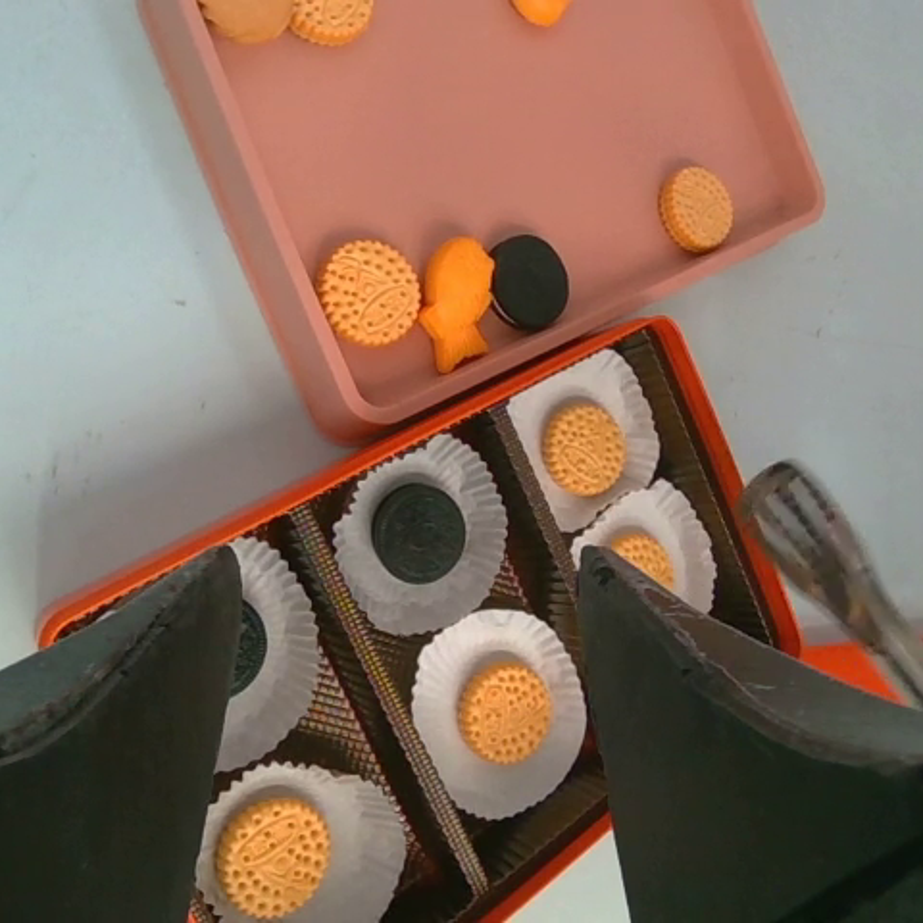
To reach the pink tray at <487, 125> in this image, which way should the orange cookie at <368, 277> go vertically?
=> up
In terms of width, is the orange cookie at <368, 277> smaller than 1.9 centimeters? Return a boolean.
=> false
